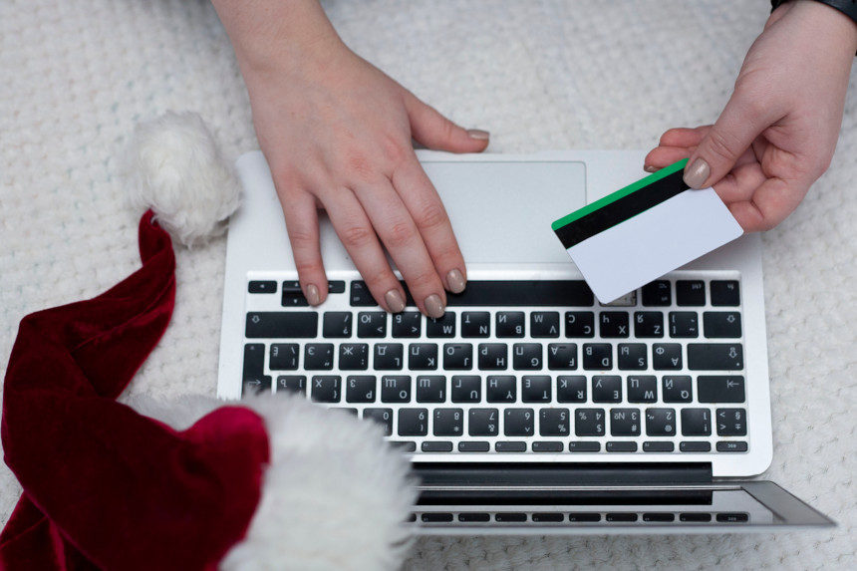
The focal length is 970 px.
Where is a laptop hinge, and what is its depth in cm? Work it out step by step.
Position in the image: (563, 474)
Opposite edges: (416, 472), (711, 472)
Span in pixels = 711 - 416 = 295 px
Actual span ≈ 15.9 cm
Distance = focal length · actual span / span in pixels = 970 · 15.9 / 295 = 52.3 cm
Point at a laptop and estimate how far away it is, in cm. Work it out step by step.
Position in the image: (526, 360)
Opposite edges: (227, 270), (830, 524)
Span in pixels = √((830 - 227)² + (524 - 270)²) = 654 px
Actual span ≈ 35.9 cm
Distance = focal length · actual span / span in pixels = 970 · 35.9 / 654 = 53.2 cm
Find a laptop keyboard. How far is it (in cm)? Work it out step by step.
Position in the image: (514, 363)
Opposite edges: (247, 351), (741, 375)
Span in pixels = √((741 - 247)² + (375 - 351)²) = 495 px
Actual span ≈ 27.2 cm
Distance = focal length · actual span / span in pixels = 970 · 27.2 / 495 = 53.3 cm
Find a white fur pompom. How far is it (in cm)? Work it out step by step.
Position in the image: (181, 177)
Opposite edges: (151, 121), (212, 236)
Span in pixels = √((212 - 151)² + (236 - 121)²) = 130 px
Actual span ≈ 7.4 cm
Distance = focal length · actual span / span in pixels = 970 · 7.4 / 130 = 55.2 cm
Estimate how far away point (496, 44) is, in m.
0.618
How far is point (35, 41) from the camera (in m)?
0.616
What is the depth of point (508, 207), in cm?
55.3
